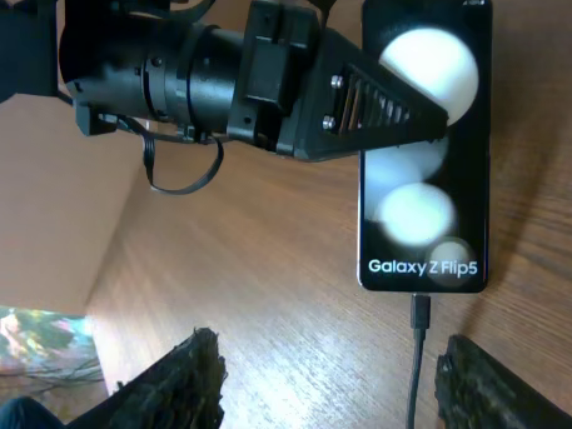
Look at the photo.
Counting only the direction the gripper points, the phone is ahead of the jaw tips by 12.8 cm.
